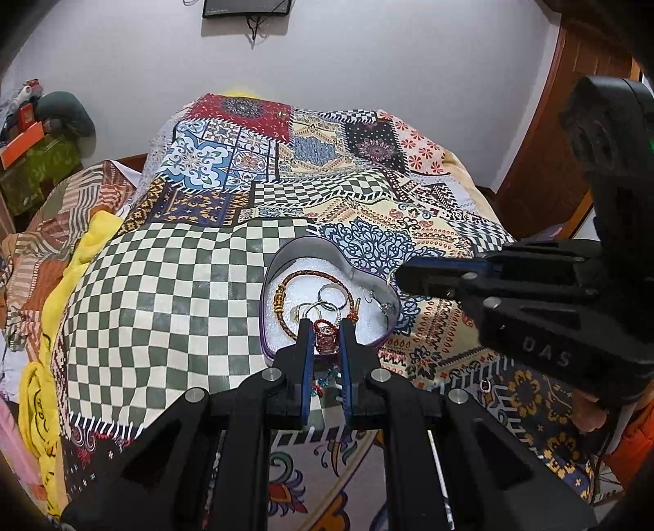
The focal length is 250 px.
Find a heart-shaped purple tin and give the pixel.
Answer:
(268,294)

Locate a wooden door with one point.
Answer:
(564, 131)

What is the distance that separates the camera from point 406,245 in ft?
0.850

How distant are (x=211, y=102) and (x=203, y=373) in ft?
1.929

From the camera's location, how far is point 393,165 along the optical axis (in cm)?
53.6

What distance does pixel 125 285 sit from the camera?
15.0 centimetres

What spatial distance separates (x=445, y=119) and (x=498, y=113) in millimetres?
521

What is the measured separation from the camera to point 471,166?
5.503ft

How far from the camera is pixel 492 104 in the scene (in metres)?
1.236

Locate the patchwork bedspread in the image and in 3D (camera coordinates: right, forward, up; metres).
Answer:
(196, 302), at (-0.099, 0.170, -0.030)

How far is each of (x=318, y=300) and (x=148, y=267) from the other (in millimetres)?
140

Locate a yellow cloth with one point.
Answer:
(60, 300)

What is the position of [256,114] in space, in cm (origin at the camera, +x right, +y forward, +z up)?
(-17.0, 50.5, 35.2)

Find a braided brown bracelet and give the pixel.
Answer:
(311, 278)

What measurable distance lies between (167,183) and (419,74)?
4.795 ft

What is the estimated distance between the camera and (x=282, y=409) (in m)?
0.067

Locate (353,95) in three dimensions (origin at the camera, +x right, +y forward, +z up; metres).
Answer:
(0.140, 1.143, 0.913)

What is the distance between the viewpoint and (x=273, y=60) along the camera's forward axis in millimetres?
906

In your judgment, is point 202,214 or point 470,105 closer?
point 202,214

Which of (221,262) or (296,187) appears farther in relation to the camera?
(296,187)

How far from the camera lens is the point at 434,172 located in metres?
0.571

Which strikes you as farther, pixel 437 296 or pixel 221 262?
pixel 221 262
